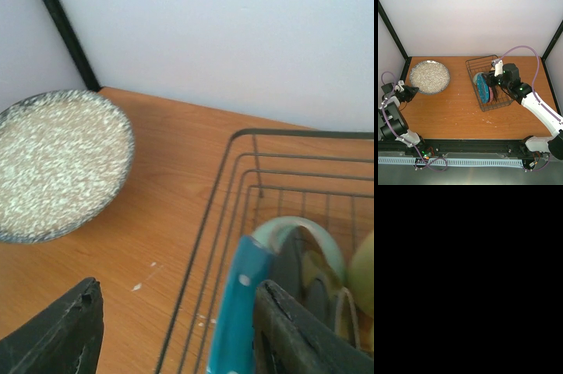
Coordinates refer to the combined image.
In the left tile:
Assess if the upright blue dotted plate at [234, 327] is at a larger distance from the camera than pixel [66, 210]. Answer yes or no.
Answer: No.
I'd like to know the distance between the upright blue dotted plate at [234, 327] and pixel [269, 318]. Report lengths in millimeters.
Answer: 110 mm.
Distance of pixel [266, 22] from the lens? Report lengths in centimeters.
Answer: 45.1 cm.
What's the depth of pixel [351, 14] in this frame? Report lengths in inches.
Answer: 15.3 in.
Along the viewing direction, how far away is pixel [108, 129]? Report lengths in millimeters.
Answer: 460 mm.
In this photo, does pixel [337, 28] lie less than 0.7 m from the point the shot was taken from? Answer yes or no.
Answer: Yes.
